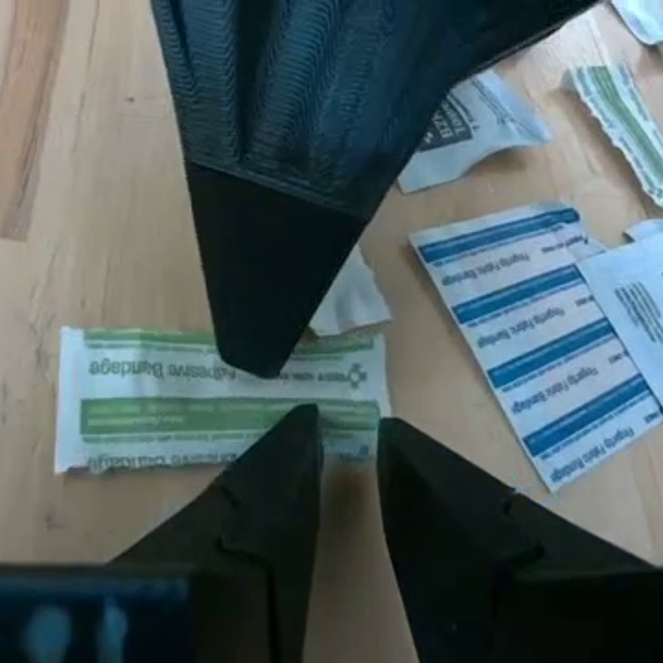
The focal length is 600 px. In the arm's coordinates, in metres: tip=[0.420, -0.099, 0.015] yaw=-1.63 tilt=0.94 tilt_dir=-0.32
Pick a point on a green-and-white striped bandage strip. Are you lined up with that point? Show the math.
Green-and-white striped bandage strip: at (153, 395)
Spot straight below the gripper: (337, 442)
Offset right in the image ≈ -0.034 m
Offset up in the image ≈ 0.005 m
Image right, in the arm's axes = (cos(yaw), sin(yaw)) = (cos(-1.63), sin(-1.63)) = (-0.059, -0.998)
Image up, in the arm's axes = (-sin(yaw), cos(yaw)) = (0.998, -0.059)
Move = offset right · image right + offset up · image up = -0.034 · (-0.059, -0.998) + 0.005 · (0.998, -0.059) = (0.007, 0.034) m
New position = tip + move = (0.420, -0.099) + (0.007, 0.034) = (0.427, -0.065) m
Distance to move = √(0.007² + 0.034²) = 0.035 m
Lined up (within 0.02 m)? 0.035 ≥ 0.02, so no
